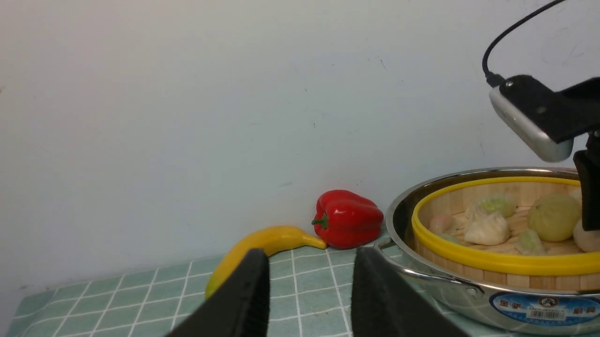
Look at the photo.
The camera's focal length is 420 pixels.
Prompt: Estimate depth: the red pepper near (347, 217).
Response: 22.4 inches.

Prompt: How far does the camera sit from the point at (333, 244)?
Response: Approximately 23.3 inches.

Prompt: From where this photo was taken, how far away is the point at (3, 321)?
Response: Around 23.9 inches.

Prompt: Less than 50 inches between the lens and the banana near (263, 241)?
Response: yes

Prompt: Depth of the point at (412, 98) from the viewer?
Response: Close to 22.8 inches.

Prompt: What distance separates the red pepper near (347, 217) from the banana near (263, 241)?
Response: They're about 5.0 inches apart.

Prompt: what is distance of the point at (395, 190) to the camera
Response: It's about 25.2 inches away.

